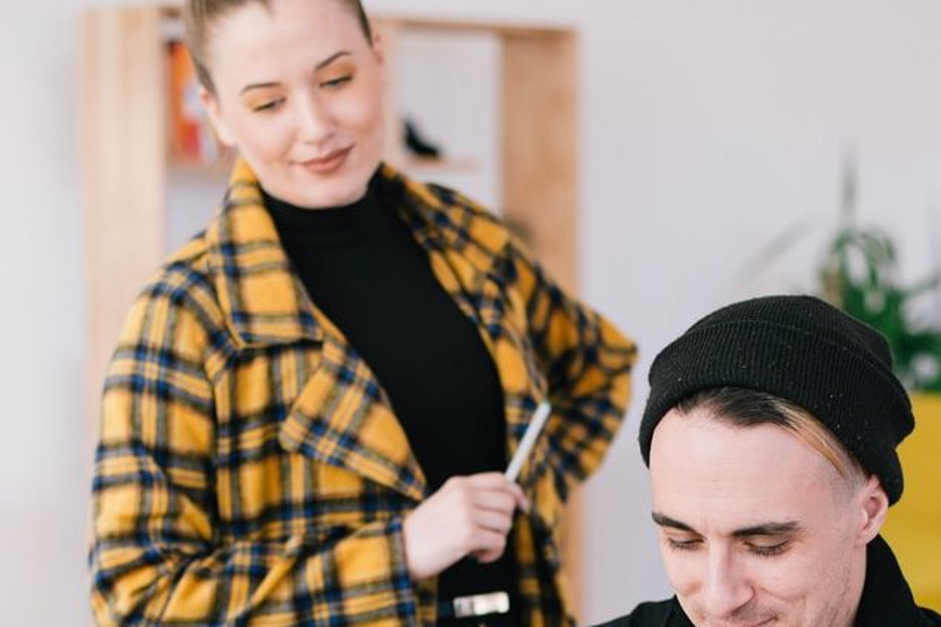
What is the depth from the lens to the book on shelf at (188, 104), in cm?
390.4
